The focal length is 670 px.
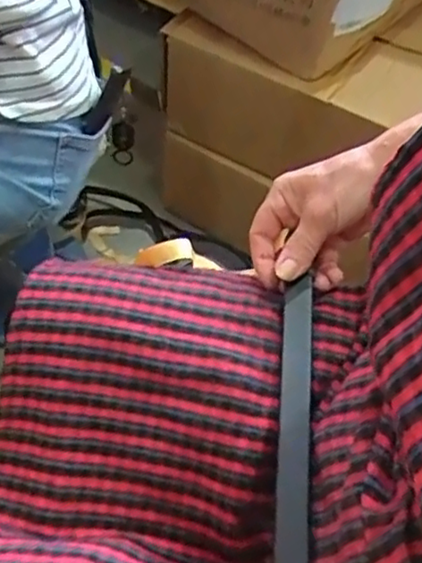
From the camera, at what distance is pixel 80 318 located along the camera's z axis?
0.450m

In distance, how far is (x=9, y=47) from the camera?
20.57 inches

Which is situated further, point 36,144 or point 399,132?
point 36,144

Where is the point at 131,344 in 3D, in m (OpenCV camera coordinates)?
(-0.051, 0.040, 0.440)

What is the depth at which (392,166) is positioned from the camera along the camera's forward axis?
28.4 cm

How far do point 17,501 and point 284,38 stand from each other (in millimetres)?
583

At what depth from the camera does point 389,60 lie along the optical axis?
0.843 meters

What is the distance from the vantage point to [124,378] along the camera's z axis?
0.442 metres

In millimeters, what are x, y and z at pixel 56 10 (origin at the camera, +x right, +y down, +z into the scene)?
(-130, -227, 544)

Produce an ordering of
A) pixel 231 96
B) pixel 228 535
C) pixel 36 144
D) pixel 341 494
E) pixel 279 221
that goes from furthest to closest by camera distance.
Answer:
1. pixel 231 96
2. pixel 36 144
3. pixel 279 221
4. pixel 228 535
5. pixel 341 494

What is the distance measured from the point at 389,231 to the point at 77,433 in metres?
0.255

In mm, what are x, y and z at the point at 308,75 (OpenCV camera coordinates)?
(121, -255, 816)

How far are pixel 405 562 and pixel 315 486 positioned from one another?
104mm

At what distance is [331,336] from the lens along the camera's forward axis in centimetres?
45.7

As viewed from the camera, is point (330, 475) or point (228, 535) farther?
point (228, 535)

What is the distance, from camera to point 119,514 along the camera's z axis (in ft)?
1.449

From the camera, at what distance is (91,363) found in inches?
17.46

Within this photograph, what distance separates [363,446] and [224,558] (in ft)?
0.421

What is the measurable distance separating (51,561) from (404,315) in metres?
0.251

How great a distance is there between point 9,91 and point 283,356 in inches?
12.27

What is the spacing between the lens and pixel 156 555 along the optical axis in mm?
420

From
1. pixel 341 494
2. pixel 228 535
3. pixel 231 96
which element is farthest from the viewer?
pixel 231 96

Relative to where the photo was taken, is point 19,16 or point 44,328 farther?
point 19,16
